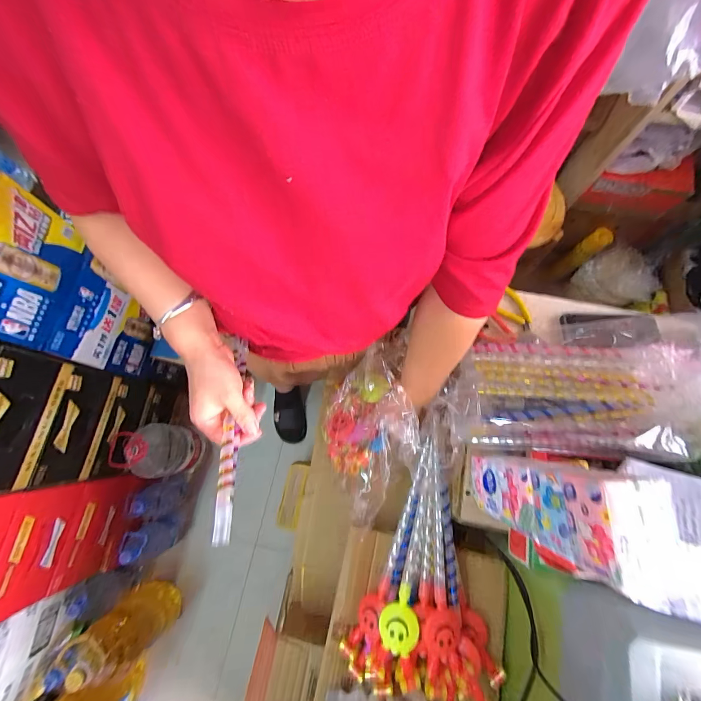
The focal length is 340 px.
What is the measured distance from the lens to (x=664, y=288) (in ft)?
3.728

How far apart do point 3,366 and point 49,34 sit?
0.703 m

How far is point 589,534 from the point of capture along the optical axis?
266 millimetres

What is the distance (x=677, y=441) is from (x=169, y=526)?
1.273m

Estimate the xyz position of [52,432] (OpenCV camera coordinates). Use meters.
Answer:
(-0.663, 0.182, 0.760)

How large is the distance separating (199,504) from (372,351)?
1.132 m

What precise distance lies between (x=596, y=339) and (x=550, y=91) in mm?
409

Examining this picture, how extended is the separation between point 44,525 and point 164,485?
0.377m

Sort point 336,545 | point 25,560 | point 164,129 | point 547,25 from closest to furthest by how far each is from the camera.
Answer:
1. point 547,25
2. point 164,129
3. point 336,545
4. point 25,560

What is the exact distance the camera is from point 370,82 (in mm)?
171

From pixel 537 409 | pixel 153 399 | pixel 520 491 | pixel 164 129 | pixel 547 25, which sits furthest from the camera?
pixel 153 399

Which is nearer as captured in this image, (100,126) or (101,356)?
(100,126)

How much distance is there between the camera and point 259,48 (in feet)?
0.522

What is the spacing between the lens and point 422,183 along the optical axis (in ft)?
0.667

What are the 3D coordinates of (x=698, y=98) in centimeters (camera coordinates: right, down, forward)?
(75.7, -54.9, 74.3)

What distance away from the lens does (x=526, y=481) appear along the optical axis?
1.187 feet

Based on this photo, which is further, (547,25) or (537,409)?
(537,409)

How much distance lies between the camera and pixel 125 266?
0.360 meters

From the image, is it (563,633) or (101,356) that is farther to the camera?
(101,356)

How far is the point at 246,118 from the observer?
0.181 meters

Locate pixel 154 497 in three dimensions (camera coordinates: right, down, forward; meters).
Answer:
(-0.650, 0.489, 1.132)

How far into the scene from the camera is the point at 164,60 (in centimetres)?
16.4

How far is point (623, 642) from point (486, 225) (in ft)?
1.392
